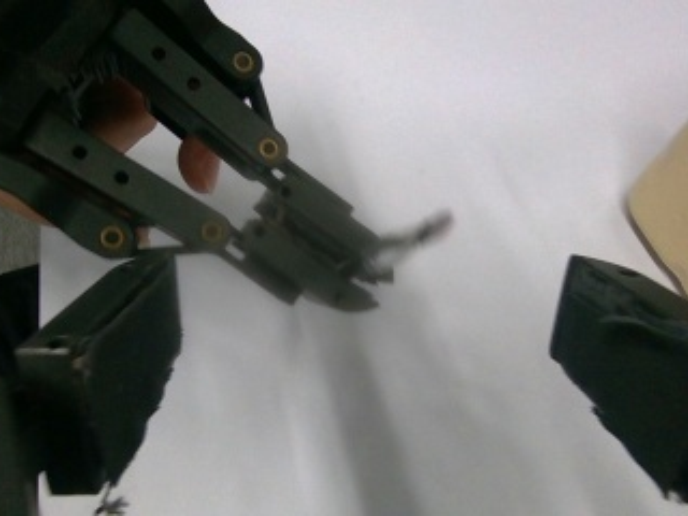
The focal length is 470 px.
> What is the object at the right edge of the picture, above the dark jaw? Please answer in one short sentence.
It is a partly visible beige object with a rounded corner, and its exact identity is unclear.
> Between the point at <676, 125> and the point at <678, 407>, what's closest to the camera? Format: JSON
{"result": "point at <678, 407>"}
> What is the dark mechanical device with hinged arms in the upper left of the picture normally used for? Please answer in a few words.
Grasping and holding objects
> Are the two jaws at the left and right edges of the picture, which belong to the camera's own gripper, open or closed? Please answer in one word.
Open
